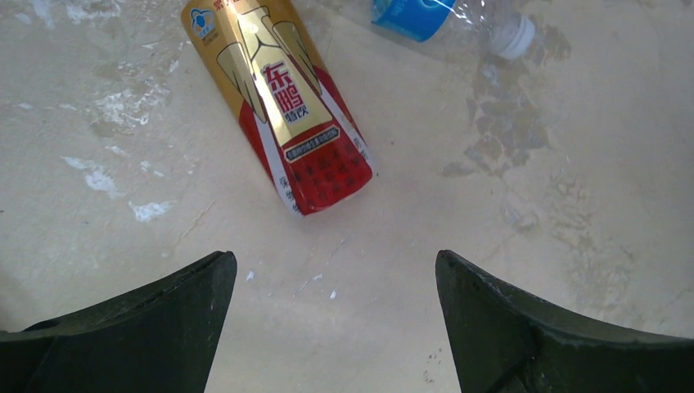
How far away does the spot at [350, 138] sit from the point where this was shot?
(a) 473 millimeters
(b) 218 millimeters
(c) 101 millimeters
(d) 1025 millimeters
(b)
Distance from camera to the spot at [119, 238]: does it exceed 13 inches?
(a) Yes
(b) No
(b)
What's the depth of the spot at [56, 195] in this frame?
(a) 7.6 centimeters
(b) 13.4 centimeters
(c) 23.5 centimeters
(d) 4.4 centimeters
(c)
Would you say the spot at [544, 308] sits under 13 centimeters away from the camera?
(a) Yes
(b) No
(a)
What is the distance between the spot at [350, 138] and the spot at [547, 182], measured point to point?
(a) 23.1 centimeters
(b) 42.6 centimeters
(a)
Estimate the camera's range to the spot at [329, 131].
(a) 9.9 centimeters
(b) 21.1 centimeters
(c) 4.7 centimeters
(b)
